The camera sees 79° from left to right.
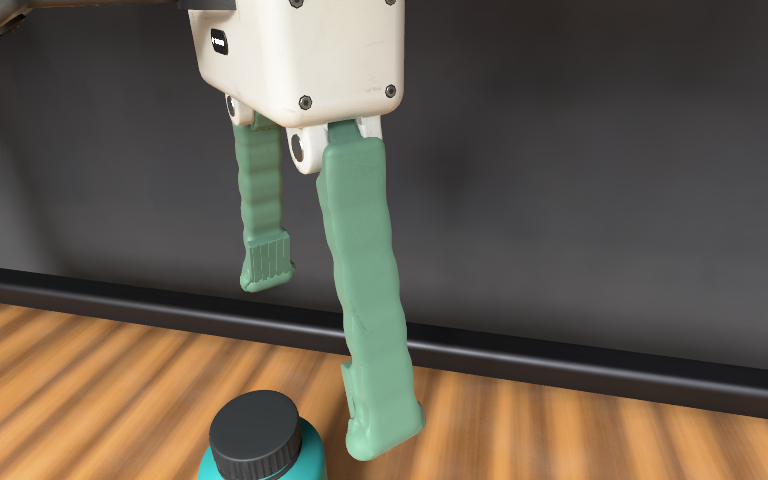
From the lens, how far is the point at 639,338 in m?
0.663

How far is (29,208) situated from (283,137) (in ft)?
1.698

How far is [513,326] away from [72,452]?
557mm

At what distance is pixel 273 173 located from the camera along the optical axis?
0.246m

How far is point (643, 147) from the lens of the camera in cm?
54.3

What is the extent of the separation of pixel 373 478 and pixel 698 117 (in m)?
0.507

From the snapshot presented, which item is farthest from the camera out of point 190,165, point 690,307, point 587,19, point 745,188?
point 190,165

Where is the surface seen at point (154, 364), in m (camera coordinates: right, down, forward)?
(-0.226, 0.122, 0.455)

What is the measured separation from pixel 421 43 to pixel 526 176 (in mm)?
209

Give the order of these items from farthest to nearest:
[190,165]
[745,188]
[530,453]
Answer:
[190,165], [745,188], [530,453]

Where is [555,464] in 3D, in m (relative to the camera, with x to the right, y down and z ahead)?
(0.132, 0.172, 0.355)

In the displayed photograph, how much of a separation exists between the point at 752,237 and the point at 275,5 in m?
0.653

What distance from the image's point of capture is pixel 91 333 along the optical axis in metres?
0.497

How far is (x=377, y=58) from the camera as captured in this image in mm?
143

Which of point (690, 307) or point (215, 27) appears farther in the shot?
point (690, 307)

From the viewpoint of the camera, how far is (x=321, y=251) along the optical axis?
714 mm

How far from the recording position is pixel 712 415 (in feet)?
1.293

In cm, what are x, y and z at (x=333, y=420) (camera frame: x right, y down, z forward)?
(-4.3, 15.4, 39.4)

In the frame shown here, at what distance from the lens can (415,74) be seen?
0.561m

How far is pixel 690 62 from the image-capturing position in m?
0.493

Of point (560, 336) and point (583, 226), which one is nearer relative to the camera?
point (583, 226)

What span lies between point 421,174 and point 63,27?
53.0 cm

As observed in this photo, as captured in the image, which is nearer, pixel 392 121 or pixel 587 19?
pixel 587 19
